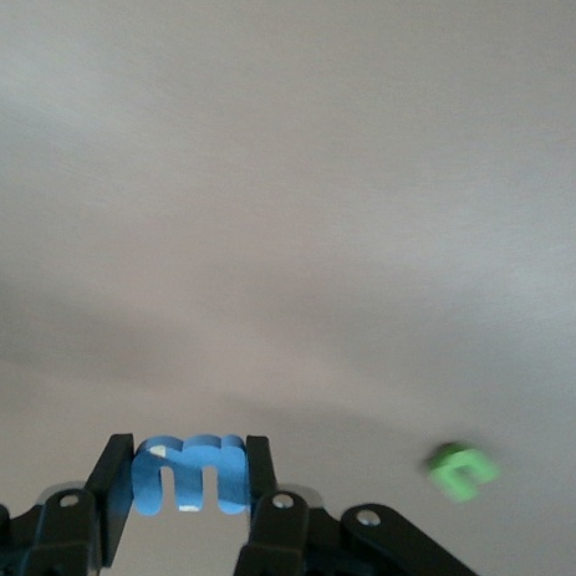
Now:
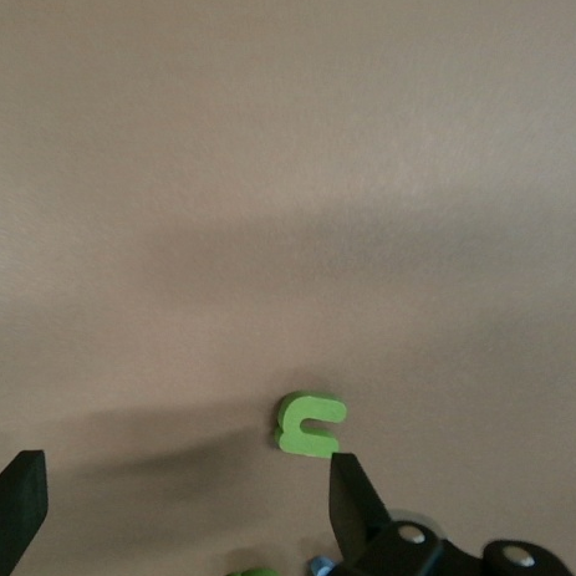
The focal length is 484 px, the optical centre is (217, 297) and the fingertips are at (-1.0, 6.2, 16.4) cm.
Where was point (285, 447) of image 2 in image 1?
[435, 477]
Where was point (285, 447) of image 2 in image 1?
[435, 477]
